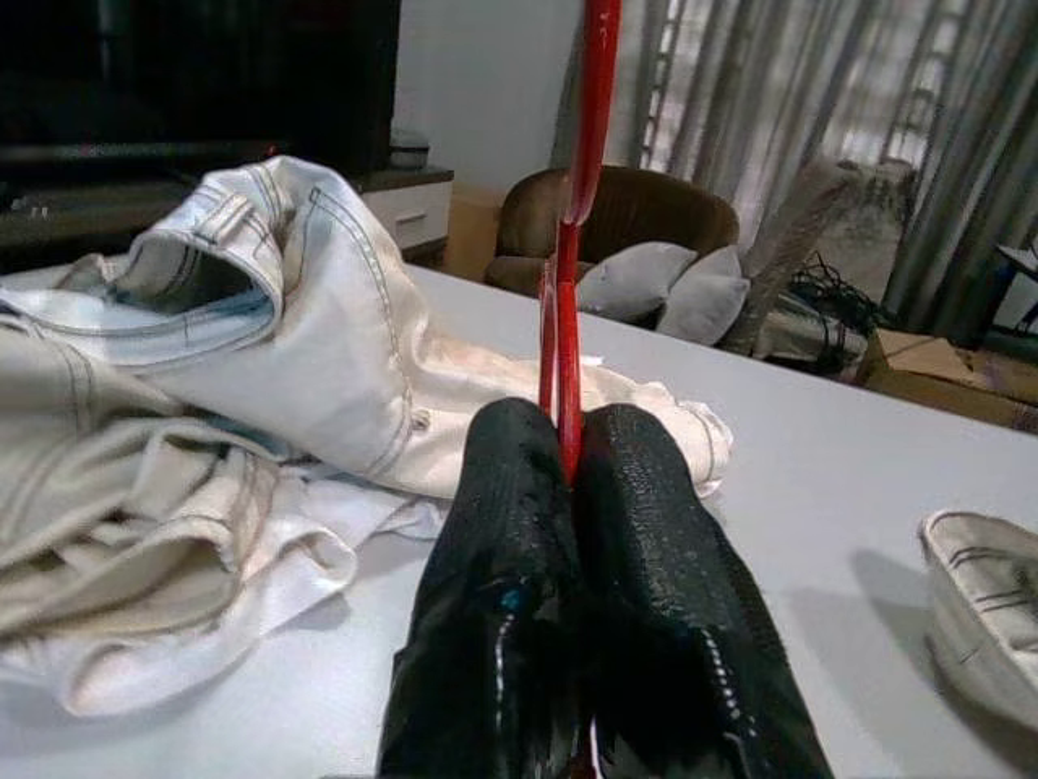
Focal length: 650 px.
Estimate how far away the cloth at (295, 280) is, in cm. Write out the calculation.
Actual size ~ 13.6 cm
Endpoints: (231, 417), (342, 181)
Size in pixels = sqrt((342 - 231)**2 + (417 - 181)**2) = 261 px
Depth = focal length * actual size / size in pixels = 650 * 13.6 / 261 = 33.9 cm
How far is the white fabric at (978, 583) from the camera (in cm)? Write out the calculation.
Actual size ~ 9.4 cm
Endpoints: (978, 515), (978, 701)
Size in pixels = 701 - 515 = 186 px
Depth = focal length * actual size / size in pixels = 650 * 9.4 / 186 = 32.8 cm
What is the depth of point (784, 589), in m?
0.358
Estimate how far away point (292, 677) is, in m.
0.260
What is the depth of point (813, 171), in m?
1.326
